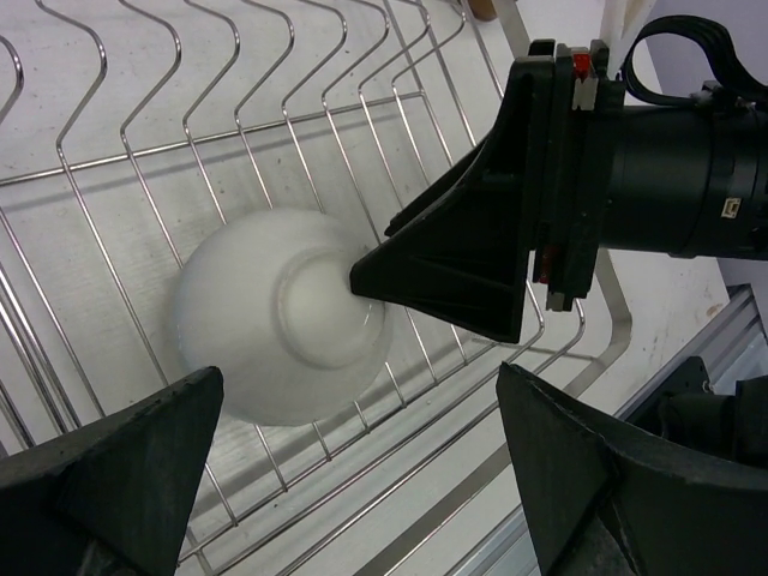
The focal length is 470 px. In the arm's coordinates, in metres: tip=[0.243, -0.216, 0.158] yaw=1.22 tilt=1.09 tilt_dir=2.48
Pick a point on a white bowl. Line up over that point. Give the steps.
White bowl: at (268, 311)
Where the gripper would land: (293, 369)
Offset right in the image ≈ -0.014 m
Offset up in the image ≈ 0.024 m
Image right, in the arm's axes = (cos(yaw), sin(yaw)) = (cos(1.22), sin(1.22)) = (0.344, 0.939)
Image up, in the arm's axes = (-sin(yaw), cos(yaw)) = (-0.939, 0.344)
Move = offset right × image right + offset up × image up = -0.014 × (0.344, 0.939) + 0.024 × (-0.939, 0.344) = (-0.027, -0.005) m
New position = tip + move = (0.243, -0.216) + (-0.027, -0.005) = (0.216, -0.221) m
Length of the move = √((-0.027)² + (-0.005)²) = 0.027 m
Lined up already (within 0.02 m)? 0.027 ≥ 0.02, so no
